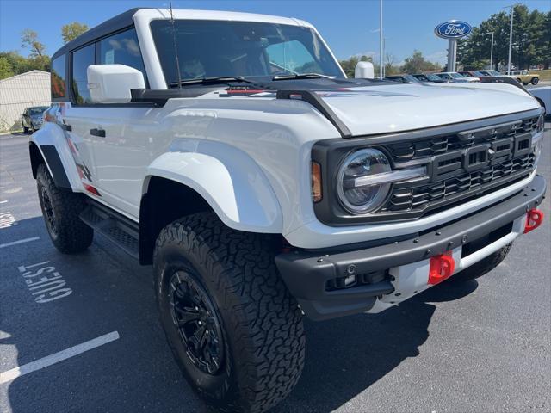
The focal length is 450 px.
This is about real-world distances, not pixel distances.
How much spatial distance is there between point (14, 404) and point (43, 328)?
2.85ft

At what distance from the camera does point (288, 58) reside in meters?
3.47

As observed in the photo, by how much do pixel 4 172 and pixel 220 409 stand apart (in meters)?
11.5

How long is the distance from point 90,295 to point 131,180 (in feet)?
4.29

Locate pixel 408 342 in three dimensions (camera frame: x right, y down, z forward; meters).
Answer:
(0.84, 0.86, 2.82)

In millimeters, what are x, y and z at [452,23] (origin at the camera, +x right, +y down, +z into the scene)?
(7961, -8232, 20109)

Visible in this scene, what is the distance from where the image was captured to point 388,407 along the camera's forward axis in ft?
7.43

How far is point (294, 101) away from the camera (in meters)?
1.84

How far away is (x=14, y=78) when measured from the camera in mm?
34031

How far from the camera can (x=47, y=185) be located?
14.8 feet

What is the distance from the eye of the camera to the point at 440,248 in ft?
6.15

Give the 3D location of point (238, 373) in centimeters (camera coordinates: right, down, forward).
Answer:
(-16, 73, 195)

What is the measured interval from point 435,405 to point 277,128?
1.61 meters

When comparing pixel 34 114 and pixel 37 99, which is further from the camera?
pixel 37 99

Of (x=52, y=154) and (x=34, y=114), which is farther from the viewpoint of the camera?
(x=34, y=114)

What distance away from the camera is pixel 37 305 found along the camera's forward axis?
11.8ft

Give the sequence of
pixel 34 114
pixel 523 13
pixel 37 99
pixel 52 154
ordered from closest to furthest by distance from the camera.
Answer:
pixel 52 154
pixel 34 114
pixel 37 99
pixel 523 13

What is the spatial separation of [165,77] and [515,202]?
2.14 metres

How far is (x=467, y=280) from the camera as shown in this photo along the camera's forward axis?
3.54m

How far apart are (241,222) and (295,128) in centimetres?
43

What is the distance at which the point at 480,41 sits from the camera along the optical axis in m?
72.9

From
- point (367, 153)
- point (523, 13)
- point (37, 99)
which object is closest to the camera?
point (367, 153)

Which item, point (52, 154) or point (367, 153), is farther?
point (52, 154)
